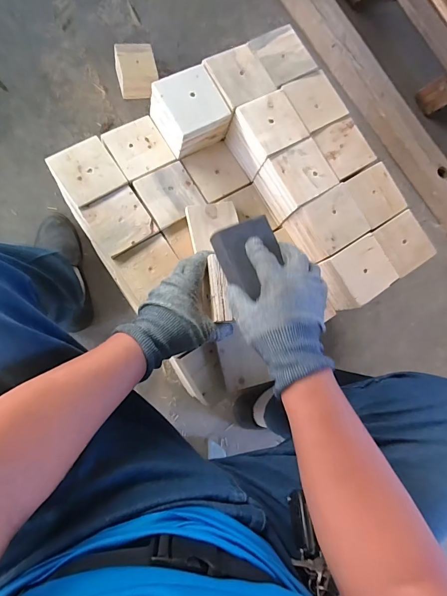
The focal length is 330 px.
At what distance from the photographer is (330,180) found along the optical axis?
53.6cm

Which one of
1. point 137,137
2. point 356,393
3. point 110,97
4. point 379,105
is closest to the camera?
point 356,393

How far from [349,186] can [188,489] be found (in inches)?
19.36

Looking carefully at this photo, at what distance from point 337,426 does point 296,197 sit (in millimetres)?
341

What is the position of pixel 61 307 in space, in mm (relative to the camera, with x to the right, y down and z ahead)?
(-277, 16, 568)

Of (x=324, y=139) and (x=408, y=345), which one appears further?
(x=408, y=345)

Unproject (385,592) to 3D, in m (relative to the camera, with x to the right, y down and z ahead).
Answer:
(0.130, 0.236, 0.268)

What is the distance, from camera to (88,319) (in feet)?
2.492

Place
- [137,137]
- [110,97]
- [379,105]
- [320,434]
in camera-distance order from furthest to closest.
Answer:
[379,105]
[110,97]
[137,137]
[320,434]

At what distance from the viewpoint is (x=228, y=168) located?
1.940 feet

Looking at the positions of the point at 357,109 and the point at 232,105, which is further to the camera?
the point at 357,109

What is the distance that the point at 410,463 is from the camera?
0.411m

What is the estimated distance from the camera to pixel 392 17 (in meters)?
1.033

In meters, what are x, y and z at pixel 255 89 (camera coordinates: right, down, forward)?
(0.051, -0.334, 0.533)

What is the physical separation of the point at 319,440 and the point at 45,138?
35.28 inches

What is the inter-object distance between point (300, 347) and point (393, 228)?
329mm

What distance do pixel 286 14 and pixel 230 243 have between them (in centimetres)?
105.5

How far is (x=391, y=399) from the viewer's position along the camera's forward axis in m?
0.470

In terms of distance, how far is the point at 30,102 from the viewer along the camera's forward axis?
0.836m

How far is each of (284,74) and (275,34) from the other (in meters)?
0.074

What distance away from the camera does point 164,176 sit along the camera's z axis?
1.828 feet

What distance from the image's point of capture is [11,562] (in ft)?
0.941
